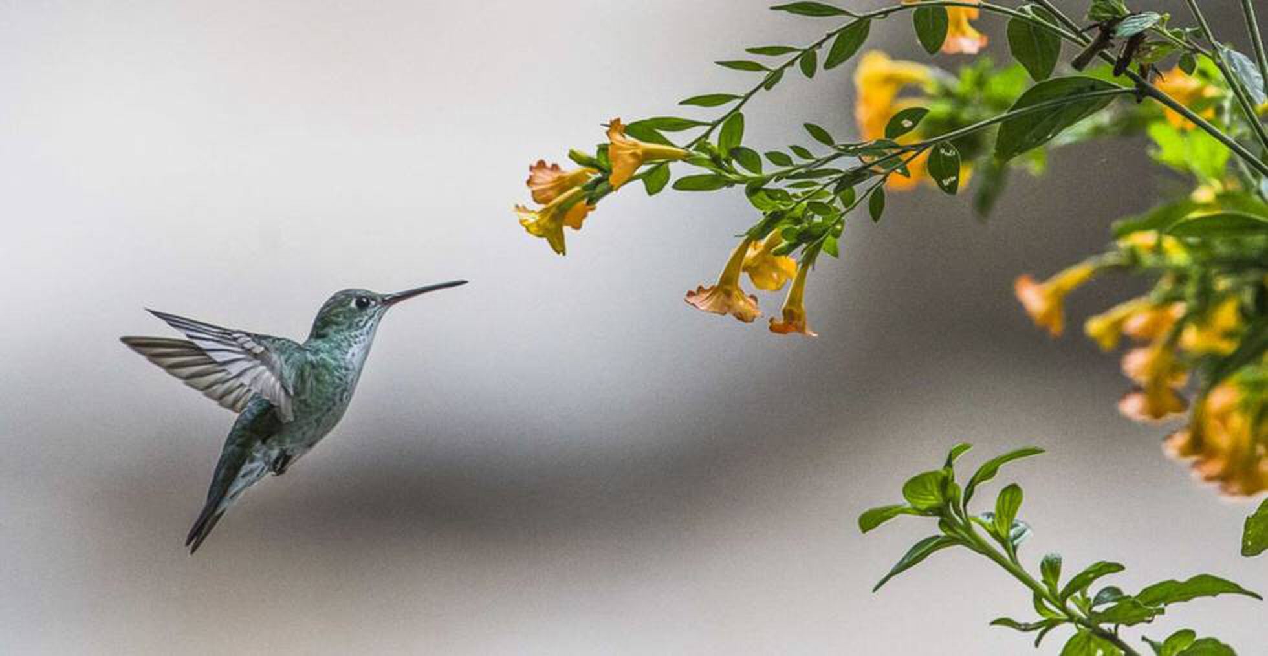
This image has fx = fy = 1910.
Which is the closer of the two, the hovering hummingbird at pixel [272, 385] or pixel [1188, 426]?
the hovering hummingbird at pixel [272, 385]
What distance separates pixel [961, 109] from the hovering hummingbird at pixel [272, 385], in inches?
~9.0 in
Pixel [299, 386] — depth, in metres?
~0.495 m
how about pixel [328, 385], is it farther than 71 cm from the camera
nope
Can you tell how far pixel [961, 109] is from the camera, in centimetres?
~58.4 cm
